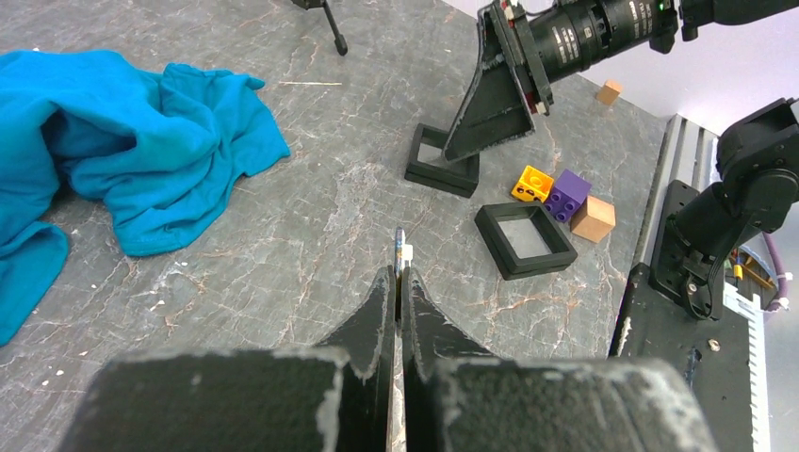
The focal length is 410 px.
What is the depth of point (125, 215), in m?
0.273
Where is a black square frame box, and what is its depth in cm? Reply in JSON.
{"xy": [517, 267], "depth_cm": 33.4}
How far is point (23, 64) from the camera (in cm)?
26.7
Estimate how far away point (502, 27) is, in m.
0.293
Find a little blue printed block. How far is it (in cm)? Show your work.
Pixel: (567, 197)
Edges: (552, 188), (579, 205)
Size in the image = sqrt((579 - 552)^2 + (205 - 188)^2) = 32 px
Physical size ≈ 3.0 cm
Depth = focal length * physical size / size in the image = 410 * 3.0 / 32 = 38.4 cm
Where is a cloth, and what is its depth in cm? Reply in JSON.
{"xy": [151, 138], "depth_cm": 23.9}
